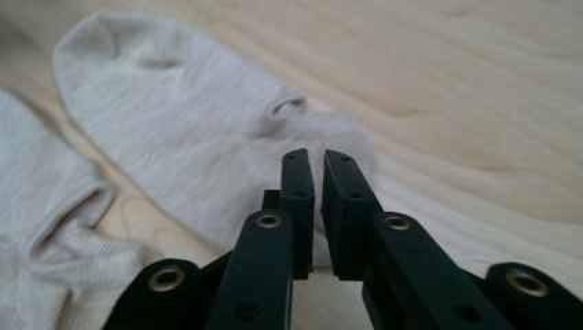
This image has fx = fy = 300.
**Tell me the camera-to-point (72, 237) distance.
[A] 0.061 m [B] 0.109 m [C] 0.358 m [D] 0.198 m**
[B]

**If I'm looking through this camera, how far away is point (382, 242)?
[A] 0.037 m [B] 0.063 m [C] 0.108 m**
[B]

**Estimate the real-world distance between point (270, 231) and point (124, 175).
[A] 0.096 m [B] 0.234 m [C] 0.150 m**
[A]

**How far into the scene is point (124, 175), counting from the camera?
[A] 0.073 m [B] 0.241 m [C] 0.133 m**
[C]

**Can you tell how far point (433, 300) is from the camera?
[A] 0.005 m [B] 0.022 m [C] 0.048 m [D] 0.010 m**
[C]

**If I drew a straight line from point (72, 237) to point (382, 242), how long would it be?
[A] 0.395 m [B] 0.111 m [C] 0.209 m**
[B]

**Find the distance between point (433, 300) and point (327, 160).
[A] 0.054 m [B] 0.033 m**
[A]

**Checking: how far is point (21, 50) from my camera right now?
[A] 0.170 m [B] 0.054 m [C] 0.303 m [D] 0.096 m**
[A]

